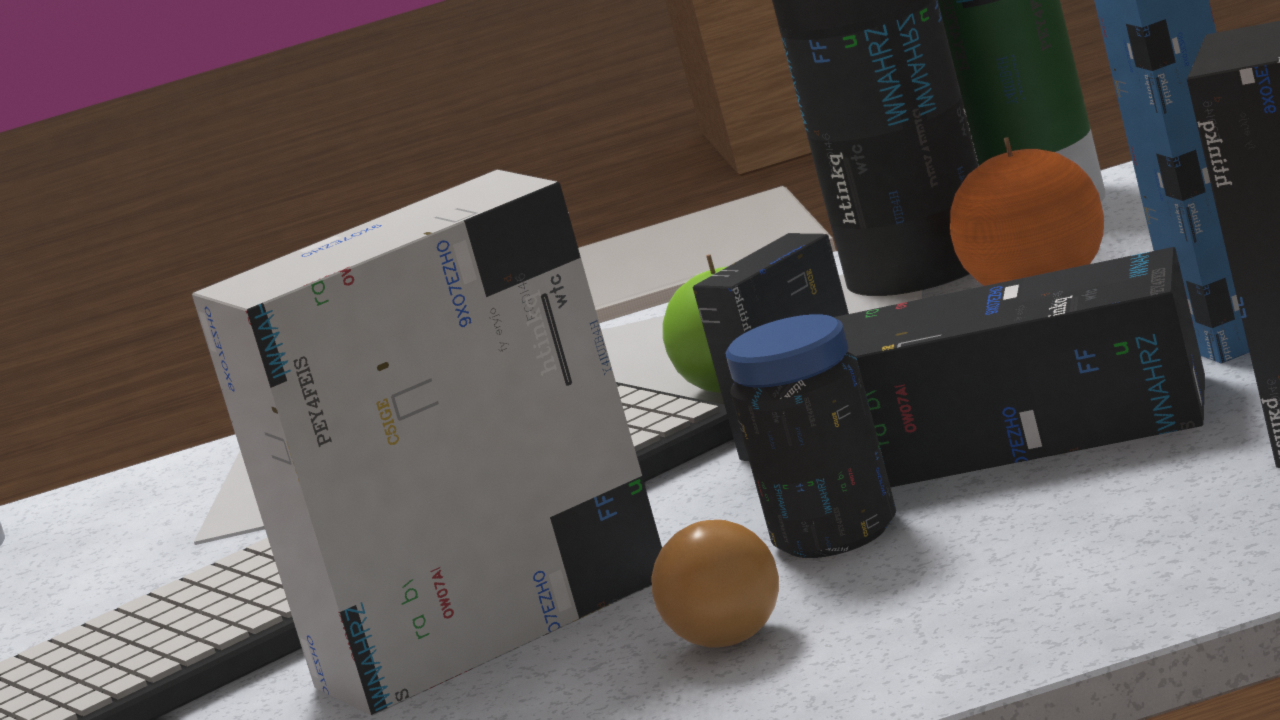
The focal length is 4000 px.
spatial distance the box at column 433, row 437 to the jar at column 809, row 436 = 0.17 m
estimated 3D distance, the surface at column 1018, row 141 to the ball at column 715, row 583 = 0.57 m
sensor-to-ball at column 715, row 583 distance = 1.75 m
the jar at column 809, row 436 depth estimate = 1.83 m
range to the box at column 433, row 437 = 1.81 m
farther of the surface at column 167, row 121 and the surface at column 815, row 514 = the surface at column 167, row 121
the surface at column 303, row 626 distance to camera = 1.85 m
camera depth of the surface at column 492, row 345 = 1.82 m
